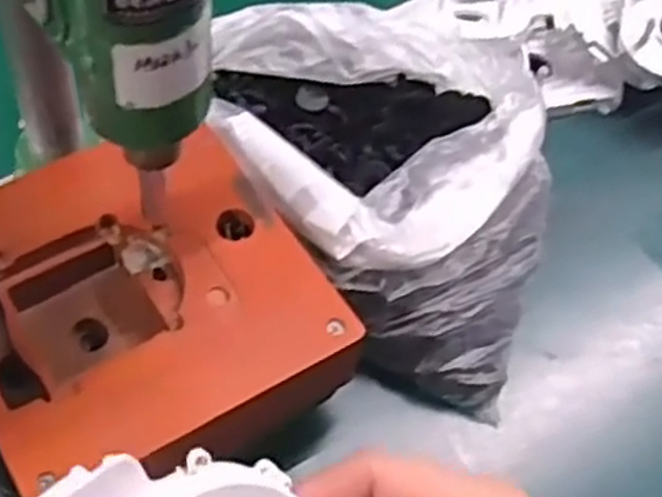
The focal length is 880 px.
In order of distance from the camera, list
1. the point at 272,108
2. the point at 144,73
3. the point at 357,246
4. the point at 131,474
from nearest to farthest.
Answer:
the point at 131,474, the point at 144,73, the point at 357,246, the point at 272,108

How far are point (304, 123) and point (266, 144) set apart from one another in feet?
0.233

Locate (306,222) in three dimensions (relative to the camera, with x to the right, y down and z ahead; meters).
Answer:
(-0.011, -0.012, 0.404)

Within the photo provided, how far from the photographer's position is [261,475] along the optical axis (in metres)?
0.233

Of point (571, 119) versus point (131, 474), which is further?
point (571, 119)

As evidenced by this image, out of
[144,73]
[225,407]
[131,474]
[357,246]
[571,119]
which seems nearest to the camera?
[131,474]

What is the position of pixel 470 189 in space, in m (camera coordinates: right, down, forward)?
(0.069, -0.029, 0.448)

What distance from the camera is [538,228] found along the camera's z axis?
0.458 metres

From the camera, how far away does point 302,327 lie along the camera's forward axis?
14.56 inches

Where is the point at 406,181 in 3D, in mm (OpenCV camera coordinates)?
(37, -33, 446)

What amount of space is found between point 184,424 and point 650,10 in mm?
366

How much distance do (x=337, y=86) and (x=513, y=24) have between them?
0.412 ft

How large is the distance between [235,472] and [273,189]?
0.202 m

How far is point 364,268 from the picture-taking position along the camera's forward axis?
0.405 meters

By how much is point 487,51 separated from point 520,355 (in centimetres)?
17.2

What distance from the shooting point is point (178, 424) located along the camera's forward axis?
0.343m

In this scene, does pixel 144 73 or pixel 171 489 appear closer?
pixel 171 489

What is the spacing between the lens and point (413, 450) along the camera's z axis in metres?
0.425

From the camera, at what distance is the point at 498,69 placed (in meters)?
0.507

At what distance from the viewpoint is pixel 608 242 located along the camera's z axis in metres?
0.506

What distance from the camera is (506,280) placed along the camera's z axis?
43.9 cm

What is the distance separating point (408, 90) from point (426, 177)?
0.080m
